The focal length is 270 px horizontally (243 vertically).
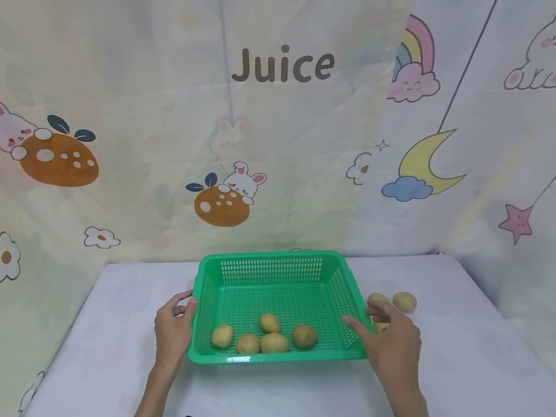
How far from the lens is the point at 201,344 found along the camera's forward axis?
1.652 ft

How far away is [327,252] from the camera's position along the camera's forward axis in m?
0.686

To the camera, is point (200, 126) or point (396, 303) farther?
point (396, 303)

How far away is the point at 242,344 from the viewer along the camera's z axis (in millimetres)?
539

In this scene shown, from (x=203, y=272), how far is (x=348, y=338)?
349 millimetres

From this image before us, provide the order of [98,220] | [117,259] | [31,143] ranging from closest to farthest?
[31,143], [98,220], [117,259]

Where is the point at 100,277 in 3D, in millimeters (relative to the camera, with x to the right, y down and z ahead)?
(-483, 210, 696)

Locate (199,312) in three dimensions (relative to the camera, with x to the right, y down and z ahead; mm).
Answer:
(-158, 234, 532)

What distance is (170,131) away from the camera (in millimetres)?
491

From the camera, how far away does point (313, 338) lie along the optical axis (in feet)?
1.883

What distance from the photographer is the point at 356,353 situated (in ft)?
1.872

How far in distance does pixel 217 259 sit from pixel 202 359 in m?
0.229

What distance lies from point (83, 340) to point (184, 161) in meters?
0.491

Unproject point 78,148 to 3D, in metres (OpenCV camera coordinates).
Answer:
(-0.377, -0.127, 0.479)

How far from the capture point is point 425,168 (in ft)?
2.025

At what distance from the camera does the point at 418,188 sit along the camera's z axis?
0.652 metres

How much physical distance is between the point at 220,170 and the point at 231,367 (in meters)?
0.441

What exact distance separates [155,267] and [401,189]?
699 millimetres

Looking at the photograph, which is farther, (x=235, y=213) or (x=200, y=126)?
(x=235, y=213)

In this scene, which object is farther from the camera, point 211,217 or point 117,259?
point 117,259

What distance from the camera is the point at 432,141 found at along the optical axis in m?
0.578

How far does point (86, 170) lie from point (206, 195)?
0.245 m

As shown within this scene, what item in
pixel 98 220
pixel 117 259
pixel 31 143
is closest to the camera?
pixel 31 143
